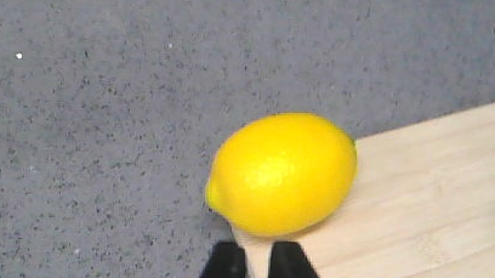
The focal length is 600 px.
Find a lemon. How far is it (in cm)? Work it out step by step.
Pixel: (284, 171)
Endpoints: (239, 228), (324, 118)
Size in pixels = √((324 − 239)² + (228 − 118)²) = 139 px
Physical size ≈ 7.7 cm
Distance = focal length × physical size / size in pixels = 600 × 7.7 / 139 = 33.2 cm
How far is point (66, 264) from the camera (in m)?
0.354
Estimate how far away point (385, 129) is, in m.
0.430
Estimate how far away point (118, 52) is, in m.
0.474
